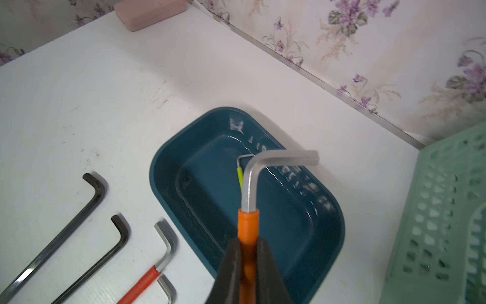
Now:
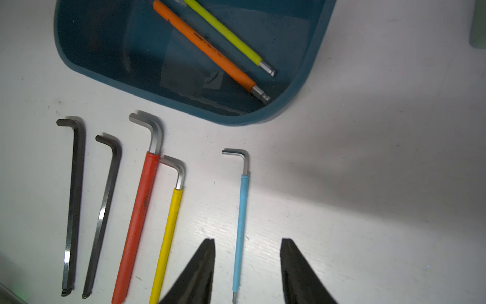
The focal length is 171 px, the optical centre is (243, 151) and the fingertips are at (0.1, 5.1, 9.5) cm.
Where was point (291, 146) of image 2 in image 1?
out of view
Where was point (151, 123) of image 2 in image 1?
[171, 243]
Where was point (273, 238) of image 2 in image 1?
out of view
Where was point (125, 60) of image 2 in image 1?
[178, 174]
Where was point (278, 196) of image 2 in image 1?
out of view
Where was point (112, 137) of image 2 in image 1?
[127, 227]
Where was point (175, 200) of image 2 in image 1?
out of view
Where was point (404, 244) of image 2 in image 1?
out of view
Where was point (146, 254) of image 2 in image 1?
out of view
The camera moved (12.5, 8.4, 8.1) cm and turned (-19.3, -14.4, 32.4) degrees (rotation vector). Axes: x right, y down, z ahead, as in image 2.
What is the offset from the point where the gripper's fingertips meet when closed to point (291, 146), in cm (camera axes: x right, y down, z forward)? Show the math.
Same point in image 1: out of view, so can't triangulate
Depth by eye ≈ 16.3 cm
Right of the camera = (x - centre x) * depth / focal length = (291 - 243) * 16.3 / 171 = 4.6 cm
Down from the camera = (y - centre y) * depth / focal length = (146 - 151) * 16.3 / 171 = -0.5 cm
From the fingertips = (right, down, depth) - fingertips = (4.6, -0.5, 16.3) - (0.1, 5.1, 9.5) = (4.5, -5.6, 6.8) cm
Between the fingers? no
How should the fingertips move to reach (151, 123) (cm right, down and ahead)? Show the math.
Same point in image 1: (171, 243)
Lens distortion: small
With the camera's turn undone = (171, 243) rotated by (19.3, 14.4, -32.4) degrees = (257, 187)
Parallax in x = 257 - 151 = 106 px
Pixels from centre = 257 - 243 = 14 px
Depth = (focal length * move right - pixels from centre * move ahead) / parallax = (171 * 12.5 - 14 * 8.1) / 106 = (2137.5 - 113.4) / 106 = 2024.1 / 106 = 19.1 cm
Right of the camera ≈ -10.3 cm
Down from the camera ≈ -2.9 cm
From the fingertips = (right, down, depth) - fingertips = (-10.3, -2.9, 19.1) - (0.1, 5.1, 9.5) = (-10.4, -8.0, 9.6) cm
Between the fingers? no
